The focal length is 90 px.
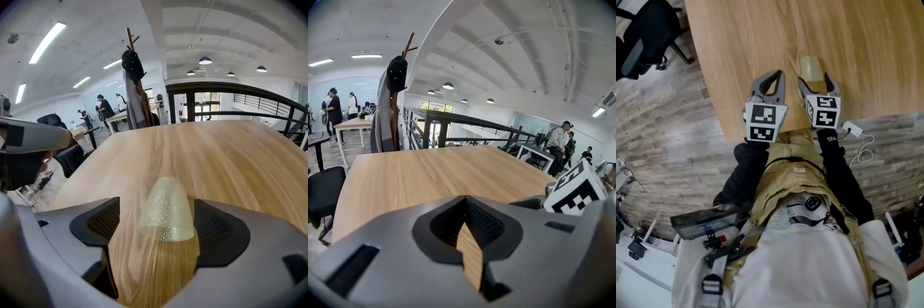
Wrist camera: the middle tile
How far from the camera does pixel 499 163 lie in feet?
2.015

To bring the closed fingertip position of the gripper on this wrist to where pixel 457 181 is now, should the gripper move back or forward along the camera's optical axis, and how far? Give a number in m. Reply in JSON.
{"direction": "forward", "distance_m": 0.270}

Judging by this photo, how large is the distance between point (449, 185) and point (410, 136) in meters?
1.667

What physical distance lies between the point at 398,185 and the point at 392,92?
71.4 cm

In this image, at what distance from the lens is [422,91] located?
5030mm

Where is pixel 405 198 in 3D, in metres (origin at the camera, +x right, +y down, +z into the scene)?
(-0.181, 0.143, 0.245)

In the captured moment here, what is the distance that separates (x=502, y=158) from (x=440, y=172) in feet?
1.828

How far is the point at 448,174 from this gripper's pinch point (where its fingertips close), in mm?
309

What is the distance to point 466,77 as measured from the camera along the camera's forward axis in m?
4.390

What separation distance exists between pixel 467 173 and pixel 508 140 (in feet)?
4.852

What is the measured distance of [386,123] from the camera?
0.598 metres

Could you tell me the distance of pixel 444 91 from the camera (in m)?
5.547

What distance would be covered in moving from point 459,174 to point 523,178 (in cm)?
39.3

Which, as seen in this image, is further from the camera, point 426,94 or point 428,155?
point 426,94

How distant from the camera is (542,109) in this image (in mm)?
3762

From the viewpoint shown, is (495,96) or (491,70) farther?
(495,96)

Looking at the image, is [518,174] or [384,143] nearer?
[518,174]

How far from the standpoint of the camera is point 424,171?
388 mm

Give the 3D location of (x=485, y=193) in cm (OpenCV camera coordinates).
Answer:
(9.2, 15.8, 33.9)

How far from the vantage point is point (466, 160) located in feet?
1.842

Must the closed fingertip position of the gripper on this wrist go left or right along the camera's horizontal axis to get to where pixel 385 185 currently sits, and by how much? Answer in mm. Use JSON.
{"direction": "left", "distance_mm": 287}

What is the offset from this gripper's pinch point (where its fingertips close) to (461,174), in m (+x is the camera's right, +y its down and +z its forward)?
(-0.012, 0.047, 0.320)

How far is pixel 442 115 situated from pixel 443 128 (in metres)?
0.109

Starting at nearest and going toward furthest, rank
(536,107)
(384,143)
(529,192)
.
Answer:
(529,192) → (384,143) → (536,107)

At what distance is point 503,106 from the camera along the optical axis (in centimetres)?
521.1

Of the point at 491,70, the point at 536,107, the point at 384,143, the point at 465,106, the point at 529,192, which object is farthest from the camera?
the point at 465,106

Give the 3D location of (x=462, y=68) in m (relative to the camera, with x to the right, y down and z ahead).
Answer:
(0.023, -4.261, 3.495)
